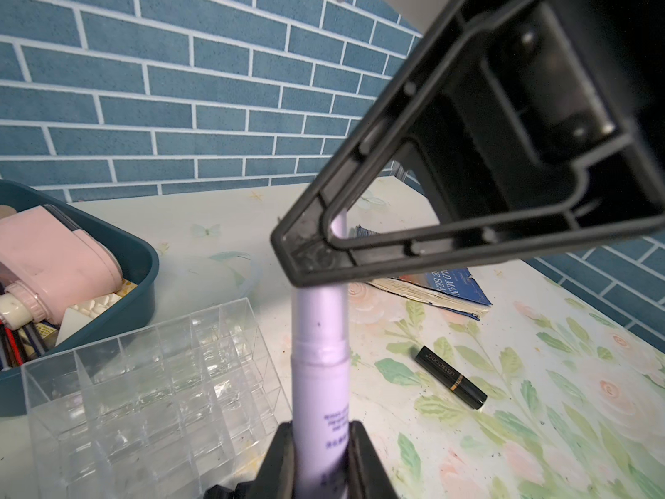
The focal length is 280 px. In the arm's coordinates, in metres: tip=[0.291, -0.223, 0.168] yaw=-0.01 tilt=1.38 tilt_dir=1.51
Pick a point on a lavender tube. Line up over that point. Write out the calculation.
Lavender tube: pixel (328, 416)
Spot straight below the gripper: below the picture
Offset right in the picture ~ -0.006 m
Offset up in the picture ~ -0.011 m, after correcting for the viewing angle (in raw pixels, the point is above the landing spot)
Picture right, in the arm's axes = (cos(yaw), sin(yaw)) = (cos(-0.01), sin(-0.01)) = (1.000, -0.010)
Picture up, in the arm's axes = (-sin(yaw), cos(yaw)) = (0.010, 1.000)
Move = offset right * picture right + offset up * picture up = -0.006 * (1.000, -0.010) + (-0.011) * (0.010, 1.000) = (-0.006, -0.011) m
Goal = tip + move = (0.291, -0.223) + (-0.006, -0.011) = (0.285, -0.234) m
Length of the move = sqrt((-0.006)**2 + (-0.011)**2) = 0.013 m
Lined up before moving (within 0.02 m)? 0.013 < 0.02, so yes
